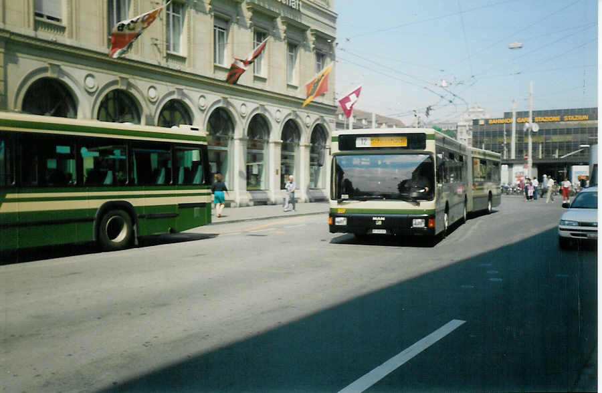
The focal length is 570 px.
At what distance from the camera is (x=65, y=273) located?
9.36m

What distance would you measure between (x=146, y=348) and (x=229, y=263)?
5.40 metres

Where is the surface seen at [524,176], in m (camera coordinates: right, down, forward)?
(21.30, -1.88, 54.28)

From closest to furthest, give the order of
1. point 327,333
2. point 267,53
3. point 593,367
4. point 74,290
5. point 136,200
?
1. point 593,367
2. point 327,333
3. point 74,290
4. point 136,200
5. point 267,53

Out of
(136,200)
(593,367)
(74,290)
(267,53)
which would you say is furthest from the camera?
(267,53)

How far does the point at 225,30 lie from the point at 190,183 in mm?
15875

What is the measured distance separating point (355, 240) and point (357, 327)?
853cm

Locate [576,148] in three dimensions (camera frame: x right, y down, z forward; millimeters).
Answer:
(12809, -2220, 26469)

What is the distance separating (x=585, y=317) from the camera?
6.55 m

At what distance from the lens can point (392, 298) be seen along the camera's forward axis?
7312 millimetres

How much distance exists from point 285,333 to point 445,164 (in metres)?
9.75

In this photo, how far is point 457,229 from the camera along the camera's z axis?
17.8 m

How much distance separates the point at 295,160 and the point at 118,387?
30730 mm

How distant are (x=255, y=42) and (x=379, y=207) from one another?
65.8ft

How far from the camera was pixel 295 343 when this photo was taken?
17.2ft

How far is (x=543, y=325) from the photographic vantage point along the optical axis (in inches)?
233

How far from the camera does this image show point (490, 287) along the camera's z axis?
8.00 m

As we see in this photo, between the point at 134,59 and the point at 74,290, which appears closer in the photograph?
the point at 74,290

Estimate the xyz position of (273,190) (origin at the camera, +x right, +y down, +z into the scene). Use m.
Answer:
(-1.52, -0.32, 32.06)

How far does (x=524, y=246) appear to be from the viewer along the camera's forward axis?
502 inches

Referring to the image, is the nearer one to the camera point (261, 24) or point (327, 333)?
point (327, 333)

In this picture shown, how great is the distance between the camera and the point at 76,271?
9633mm

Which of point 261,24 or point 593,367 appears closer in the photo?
point 593,367
